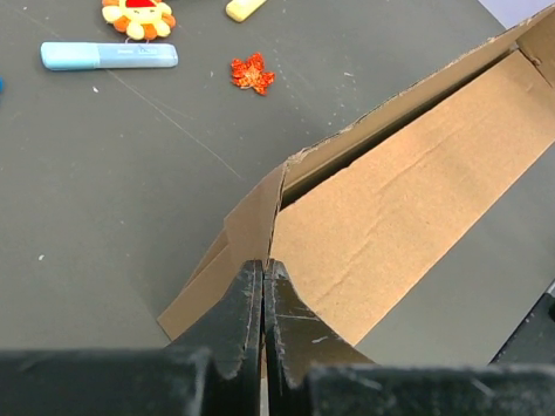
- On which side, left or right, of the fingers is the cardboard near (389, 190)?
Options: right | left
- right
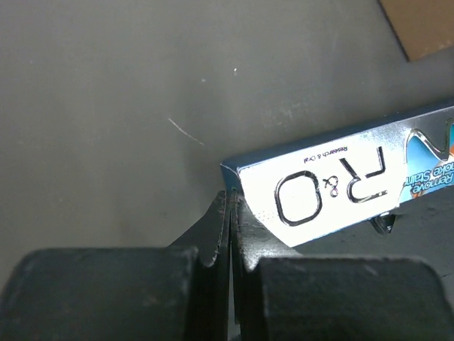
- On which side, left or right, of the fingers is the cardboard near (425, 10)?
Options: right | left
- right
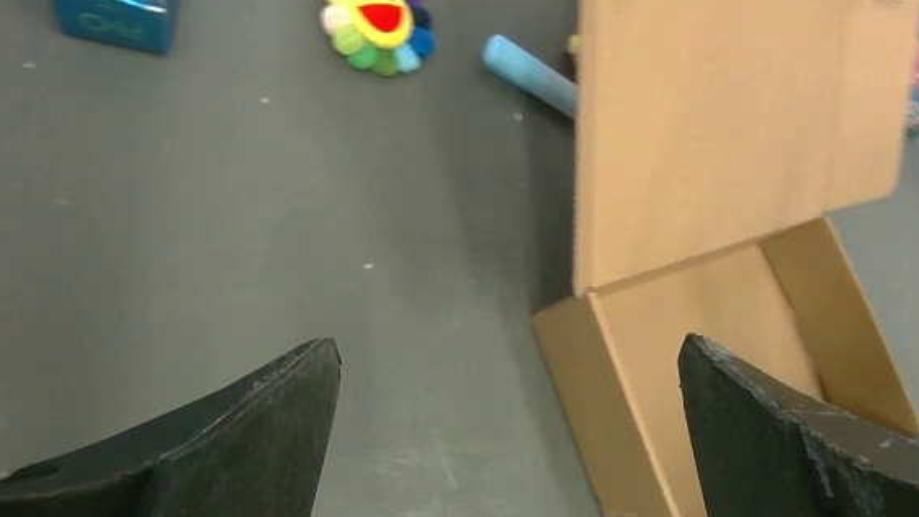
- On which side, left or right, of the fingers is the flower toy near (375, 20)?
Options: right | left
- left
